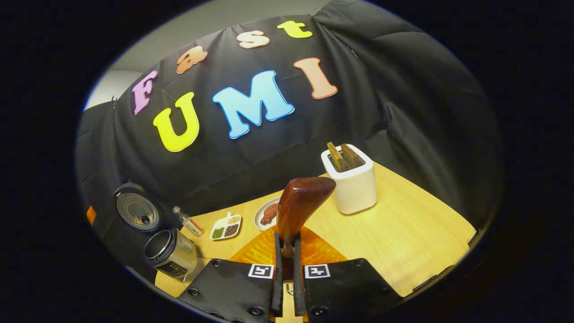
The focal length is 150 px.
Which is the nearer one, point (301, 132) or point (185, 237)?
point (185, 237)

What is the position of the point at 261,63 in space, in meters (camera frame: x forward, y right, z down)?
(0.586, -0.142, -0.616)

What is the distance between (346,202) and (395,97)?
2.324 feet

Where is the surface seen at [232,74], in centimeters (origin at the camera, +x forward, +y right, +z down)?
(59.0, -30.0, -55.5)

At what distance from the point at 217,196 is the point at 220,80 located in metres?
0.75

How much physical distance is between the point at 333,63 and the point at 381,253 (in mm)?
979

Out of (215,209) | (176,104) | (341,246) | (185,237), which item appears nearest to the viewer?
(341,246)

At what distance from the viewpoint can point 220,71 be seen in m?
0.57

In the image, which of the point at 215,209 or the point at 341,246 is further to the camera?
the point at 215,209

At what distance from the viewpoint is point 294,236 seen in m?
0.10

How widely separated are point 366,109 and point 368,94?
0.363ft

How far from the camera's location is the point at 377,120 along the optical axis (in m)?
0.70

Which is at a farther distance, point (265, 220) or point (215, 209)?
point (215, 209)

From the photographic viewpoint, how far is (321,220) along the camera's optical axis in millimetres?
404

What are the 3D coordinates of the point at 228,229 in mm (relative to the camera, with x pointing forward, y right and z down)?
(499, -243, 299)

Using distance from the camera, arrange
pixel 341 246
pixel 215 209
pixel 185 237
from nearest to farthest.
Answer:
pixel 341 246 → pixel 185 237 → pixel 215 209

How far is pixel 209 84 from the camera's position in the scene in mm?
590

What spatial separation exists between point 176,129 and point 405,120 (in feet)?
4.20

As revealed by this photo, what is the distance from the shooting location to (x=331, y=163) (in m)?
0.39

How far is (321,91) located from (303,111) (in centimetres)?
16.3

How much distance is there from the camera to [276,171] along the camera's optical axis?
0.76m

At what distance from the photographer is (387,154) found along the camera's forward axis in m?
0.70

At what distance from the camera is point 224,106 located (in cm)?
63.1
